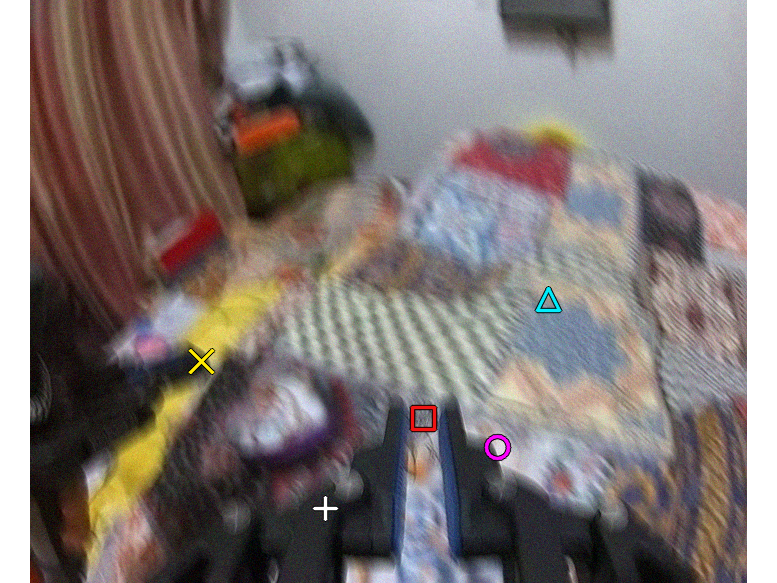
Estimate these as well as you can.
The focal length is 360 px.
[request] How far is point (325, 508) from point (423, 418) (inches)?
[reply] approx. 9.2 in
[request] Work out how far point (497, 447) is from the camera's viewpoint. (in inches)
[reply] approx. 9.6 in
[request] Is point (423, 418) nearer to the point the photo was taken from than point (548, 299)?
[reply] yes
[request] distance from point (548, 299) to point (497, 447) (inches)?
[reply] approx. 8.3 in
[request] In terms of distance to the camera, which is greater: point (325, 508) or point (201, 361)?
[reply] point (201, 361)
